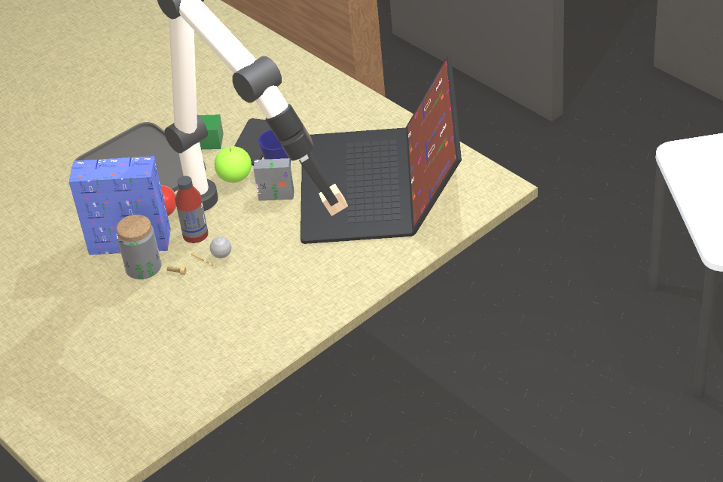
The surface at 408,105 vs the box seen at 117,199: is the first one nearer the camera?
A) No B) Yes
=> A
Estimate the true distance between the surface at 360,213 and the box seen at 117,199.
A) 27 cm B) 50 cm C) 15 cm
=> B
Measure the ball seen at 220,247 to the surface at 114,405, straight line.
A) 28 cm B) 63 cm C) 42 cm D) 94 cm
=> C
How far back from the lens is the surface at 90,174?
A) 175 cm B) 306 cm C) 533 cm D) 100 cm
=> B
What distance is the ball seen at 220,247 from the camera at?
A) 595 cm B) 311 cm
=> B
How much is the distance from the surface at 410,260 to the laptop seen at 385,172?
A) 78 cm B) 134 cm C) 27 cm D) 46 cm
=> C
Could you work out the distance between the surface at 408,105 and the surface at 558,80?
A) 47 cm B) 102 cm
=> A
